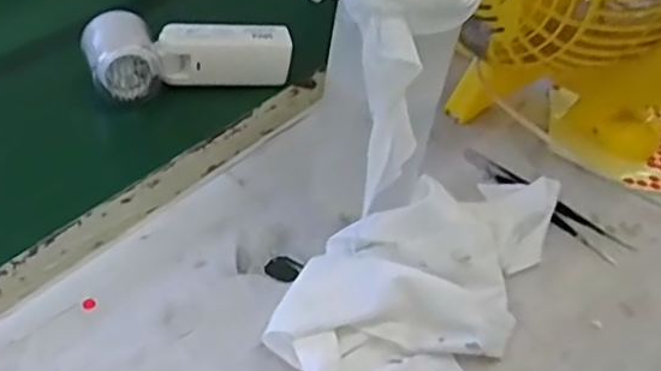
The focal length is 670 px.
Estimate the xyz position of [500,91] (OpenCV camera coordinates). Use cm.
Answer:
(12.3, -6.7, 54.5)

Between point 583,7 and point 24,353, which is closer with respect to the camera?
point 24,353

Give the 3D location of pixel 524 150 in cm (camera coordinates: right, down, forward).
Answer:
(14.2, -2.3, 54.5)

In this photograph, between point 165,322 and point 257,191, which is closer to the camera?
point 165,322

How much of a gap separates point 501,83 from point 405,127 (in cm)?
18.3

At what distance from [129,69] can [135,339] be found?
246 mm

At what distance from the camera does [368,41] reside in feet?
1.192

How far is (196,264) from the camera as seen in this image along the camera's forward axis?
16.17 inches

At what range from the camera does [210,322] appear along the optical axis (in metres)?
0.381

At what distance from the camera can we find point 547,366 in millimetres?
391

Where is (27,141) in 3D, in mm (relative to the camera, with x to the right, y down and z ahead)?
(-418, -61, 881)

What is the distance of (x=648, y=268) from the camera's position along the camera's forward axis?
464mm

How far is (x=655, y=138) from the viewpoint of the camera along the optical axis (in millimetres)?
571

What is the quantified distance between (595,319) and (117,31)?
406mm

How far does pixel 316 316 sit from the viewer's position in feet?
1.233

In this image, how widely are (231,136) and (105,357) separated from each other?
22.8 cm

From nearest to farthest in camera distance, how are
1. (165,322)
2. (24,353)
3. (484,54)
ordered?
(24,353)
(165,322)
(484,54)

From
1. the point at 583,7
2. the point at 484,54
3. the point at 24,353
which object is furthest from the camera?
the point at 484,54

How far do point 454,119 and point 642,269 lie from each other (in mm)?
186

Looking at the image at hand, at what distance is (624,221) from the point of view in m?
0.498

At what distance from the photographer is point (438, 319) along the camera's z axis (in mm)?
387

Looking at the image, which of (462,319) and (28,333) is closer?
(28,333)

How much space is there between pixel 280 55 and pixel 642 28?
10.32 inches
